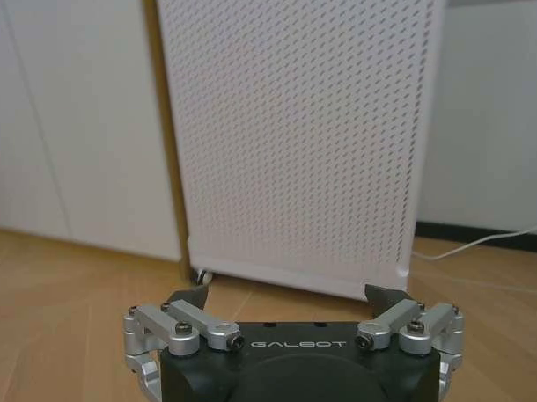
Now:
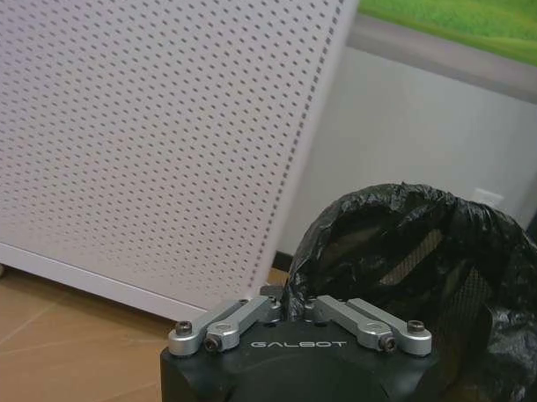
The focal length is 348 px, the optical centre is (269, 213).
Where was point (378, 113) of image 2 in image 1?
[498, 65]
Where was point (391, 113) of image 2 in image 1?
[513, 60]
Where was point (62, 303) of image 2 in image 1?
[255, 292]
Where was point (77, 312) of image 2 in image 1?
[268, 297]
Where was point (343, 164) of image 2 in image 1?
[468, 126]
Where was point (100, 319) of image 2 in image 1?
[285, 301]
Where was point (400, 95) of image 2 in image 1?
[521, 37]
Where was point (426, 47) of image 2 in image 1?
out of view
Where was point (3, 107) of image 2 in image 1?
[193, 165]
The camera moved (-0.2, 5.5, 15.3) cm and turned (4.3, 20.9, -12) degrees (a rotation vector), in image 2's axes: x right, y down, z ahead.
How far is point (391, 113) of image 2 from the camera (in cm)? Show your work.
Same point in image 1: (513, 60)
Lens distortion: small
Corrected for the turn = (513, 60) rotated by (-4.3, -20.9, 12) degrees = (372, 144)
Parallax in y = 144 − 113 = 31 px
Pixels from centre = 144 − 213 = -69 px
Depth = (focal length × move down − pixels from centre × move ahead) ÷ parallax = (348 × 5.5 − (-69) × 15.3) ÷ 31 = (1914 − (-1055.7)) ÷ 31 = 2969.7 ÷ 31 = 95.8 cm
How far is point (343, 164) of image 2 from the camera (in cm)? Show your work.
Same point in image 1: (468, 126)
Lens distortion: small
Corrected for the turn = (468, 126) rotated by (-4.3, -20.9, 12) degrees = (332, 187)
Parallax in y = 187 − 164 = 23 px
Pixels from centre = 187 − 213 = -26 px
Depth = (focal length × move down − pixels from centre × move ahead) ÷ parallax = (348 × 5.5 − (-26) × 15.3) ÷ 23 = (1914 − (-397.8)) ÷ 23 = 2311.8 ÷ 23 = 100.5 cm
